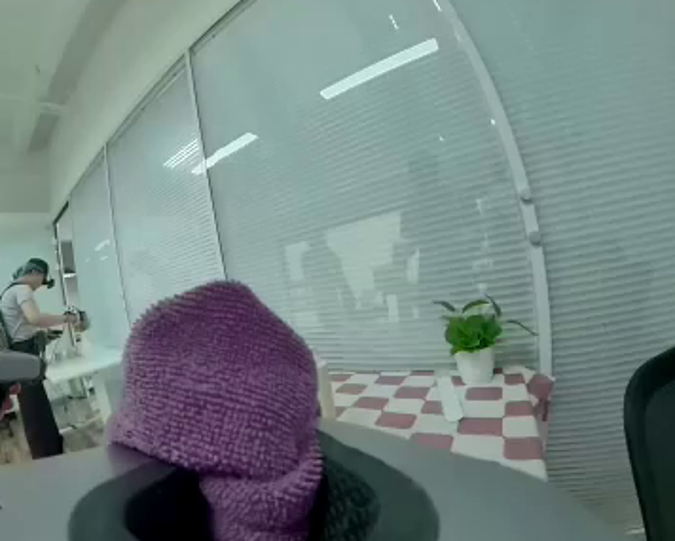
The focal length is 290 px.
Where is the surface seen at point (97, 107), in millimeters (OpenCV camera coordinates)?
(-1784, -1312, 1541)

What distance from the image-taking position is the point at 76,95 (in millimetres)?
1724

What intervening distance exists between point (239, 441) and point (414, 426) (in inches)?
23.88

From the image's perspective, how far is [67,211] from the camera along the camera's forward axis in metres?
2.113

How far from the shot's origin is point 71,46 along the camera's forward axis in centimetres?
130.9

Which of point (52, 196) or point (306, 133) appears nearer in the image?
point (306, 133)

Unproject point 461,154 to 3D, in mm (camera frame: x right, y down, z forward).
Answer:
(357, -318, 778)

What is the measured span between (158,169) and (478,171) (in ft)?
4.852

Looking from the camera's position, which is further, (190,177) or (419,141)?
(190,177)

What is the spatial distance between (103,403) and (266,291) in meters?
1.436

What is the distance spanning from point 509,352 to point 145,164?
188.8cm

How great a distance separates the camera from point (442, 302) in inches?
31.21

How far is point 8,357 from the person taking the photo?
0.481 feet

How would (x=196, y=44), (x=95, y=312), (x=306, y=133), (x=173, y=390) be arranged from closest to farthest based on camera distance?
(x=173, y=390) < (x=306, y=133) < (x=196, y=44) < (x=95, y=312)

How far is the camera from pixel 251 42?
0.988 m

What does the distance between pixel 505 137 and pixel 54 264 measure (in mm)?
3984

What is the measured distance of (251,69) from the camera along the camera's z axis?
1005 millimetres

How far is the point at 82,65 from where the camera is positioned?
5.084 feet

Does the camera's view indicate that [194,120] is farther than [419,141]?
Yes

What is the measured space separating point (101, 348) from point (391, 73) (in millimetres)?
2627

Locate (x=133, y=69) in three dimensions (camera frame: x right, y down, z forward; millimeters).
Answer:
(-1228, -1326, 1305)

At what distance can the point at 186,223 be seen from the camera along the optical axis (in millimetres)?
1238

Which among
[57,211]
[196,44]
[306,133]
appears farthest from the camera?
[57,211]
